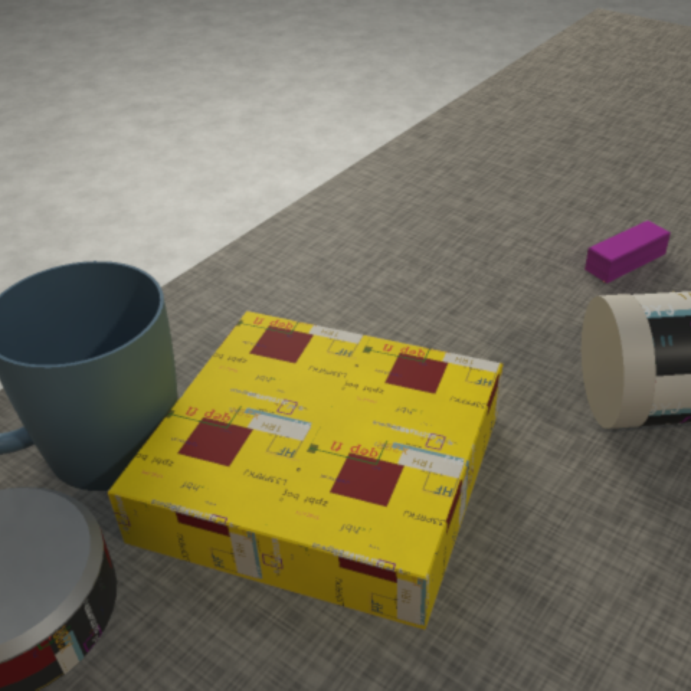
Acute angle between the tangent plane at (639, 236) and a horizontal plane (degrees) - 1°
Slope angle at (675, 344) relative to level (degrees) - 38°
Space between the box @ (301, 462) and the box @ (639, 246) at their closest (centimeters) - 14.1 cm
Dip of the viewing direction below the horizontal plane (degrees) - 39°
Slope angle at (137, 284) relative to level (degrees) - 89°
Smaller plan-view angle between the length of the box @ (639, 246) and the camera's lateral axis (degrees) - 34°
